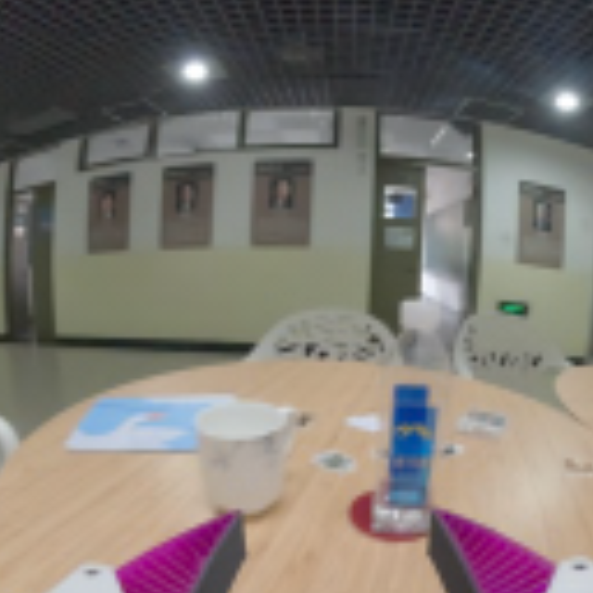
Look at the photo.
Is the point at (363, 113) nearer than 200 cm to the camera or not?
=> No
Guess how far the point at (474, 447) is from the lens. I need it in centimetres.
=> About 55.4 cm from the camera.
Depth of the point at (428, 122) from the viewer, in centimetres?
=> 362.2 cm.
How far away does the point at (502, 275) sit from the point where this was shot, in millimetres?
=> The camera is 3584 mm from the point at (502, 275).
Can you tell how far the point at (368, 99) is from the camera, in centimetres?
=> I'd say 333.2 cm.
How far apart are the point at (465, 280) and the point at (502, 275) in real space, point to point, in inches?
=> approx 14.9 in
